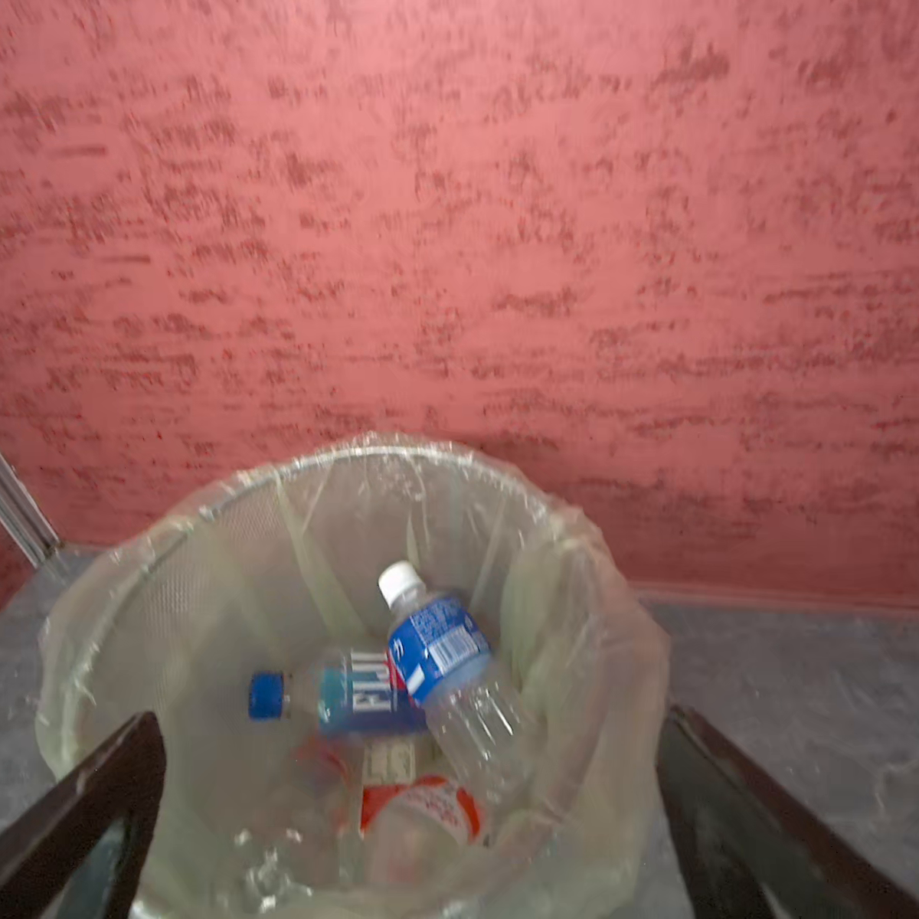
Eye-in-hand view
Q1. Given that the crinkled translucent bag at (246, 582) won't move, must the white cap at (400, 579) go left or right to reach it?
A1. Left.

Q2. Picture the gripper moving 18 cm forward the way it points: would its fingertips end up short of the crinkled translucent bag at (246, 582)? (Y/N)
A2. Y.

